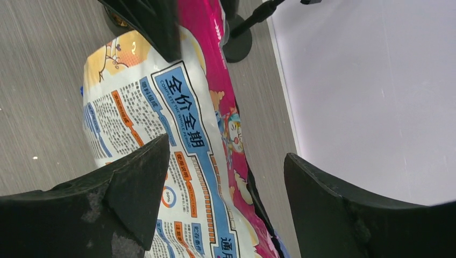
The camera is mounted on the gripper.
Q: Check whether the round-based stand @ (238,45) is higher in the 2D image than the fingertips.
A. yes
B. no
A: A.
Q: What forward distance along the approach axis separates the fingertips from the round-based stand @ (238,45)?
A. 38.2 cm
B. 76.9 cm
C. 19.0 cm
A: A.
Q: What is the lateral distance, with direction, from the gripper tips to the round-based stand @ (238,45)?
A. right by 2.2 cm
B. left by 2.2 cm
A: A.
